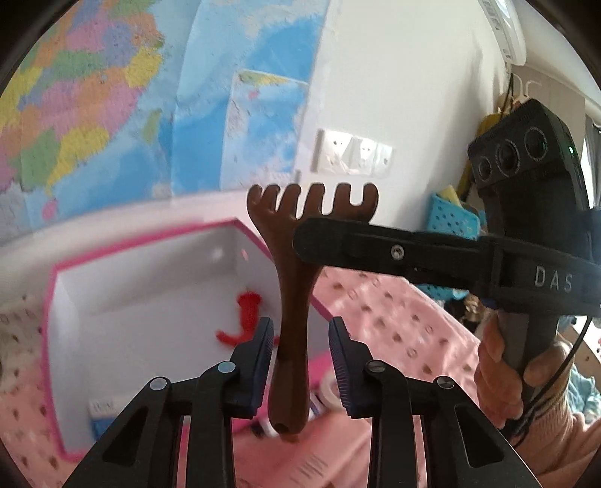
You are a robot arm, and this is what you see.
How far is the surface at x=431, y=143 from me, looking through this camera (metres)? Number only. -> 0.581
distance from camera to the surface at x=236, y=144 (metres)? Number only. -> 0.297
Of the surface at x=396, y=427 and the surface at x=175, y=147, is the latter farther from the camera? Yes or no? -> yes
